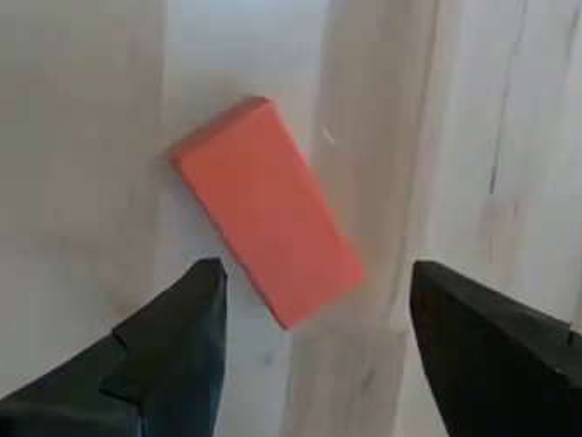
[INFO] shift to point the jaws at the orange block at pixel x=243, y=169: 1.8 centimeters left; 1.0 centimeters up.
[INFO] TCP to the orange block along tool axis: 4.4 centimeters.
